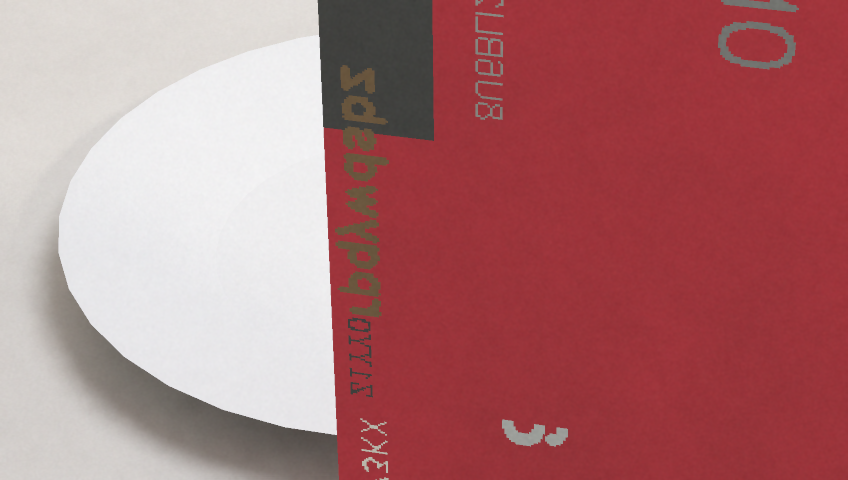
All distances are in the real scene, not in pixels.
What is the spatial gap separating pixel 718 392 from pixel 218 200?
0.993 ft

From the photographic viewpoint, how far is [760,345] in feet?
1.230

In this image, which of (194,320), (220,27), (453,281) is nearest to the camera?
(453,281)

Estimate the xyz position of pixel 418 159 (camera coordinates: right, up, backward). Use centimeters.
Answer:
(-0.1, 1.2, -37.0)

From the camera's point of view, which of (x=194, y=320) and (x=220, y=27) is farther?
(x=220, y=27)

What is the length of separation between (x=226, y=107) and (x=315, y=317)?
0.303 feet

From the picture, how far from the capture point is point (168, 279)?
0.628m

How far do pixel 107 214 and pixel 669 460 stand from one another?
28.4 centimetres

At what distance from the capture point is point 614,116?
35.6cm

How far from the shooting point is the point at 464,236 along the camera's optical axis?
0.376m

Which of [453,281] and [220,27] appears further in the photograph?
[220,27]

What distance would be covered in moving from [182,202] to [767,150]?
326 millimetres

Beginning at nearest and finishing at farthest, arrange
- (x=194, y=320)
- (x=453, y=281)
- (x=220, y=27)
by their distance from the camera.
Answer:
1. (x=453, y=281)
2. (x=194, y=320)
3. (x=220, y=27)

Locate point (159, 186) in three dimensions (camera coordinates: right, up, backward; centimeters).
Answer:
(-7.3, 1.5, -66.0)

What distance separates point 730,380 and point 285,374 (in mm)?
230

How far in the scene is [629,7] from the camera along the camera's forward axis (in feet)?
1.132

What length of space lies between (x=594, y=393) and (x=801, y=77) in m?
0.070

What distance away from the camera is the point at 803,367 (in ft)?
1.232

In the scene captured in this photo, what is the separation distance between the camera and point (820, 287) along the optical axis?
0.366 meters

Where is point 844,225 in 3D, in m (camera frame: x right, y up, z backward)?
(0.063, 0.002, -0.358)

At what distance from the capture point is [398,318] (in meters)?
0.389

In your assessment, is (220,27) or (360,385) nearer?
(360,385)

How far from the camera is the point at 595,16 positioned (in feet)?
1.139
